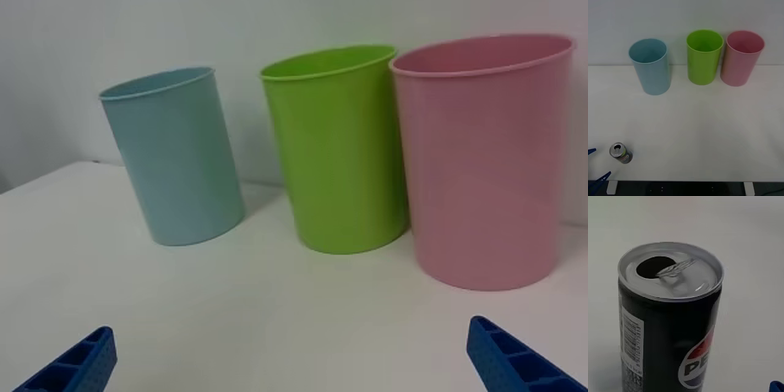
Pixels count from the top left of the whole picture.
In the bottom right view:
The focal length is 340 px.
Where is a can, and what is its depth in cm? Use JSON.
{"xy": [668, 348], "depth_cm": 16.9}
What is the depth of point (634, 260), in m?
0.178
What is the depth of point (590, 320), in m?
0.291
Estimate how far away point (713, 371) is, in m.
0.249
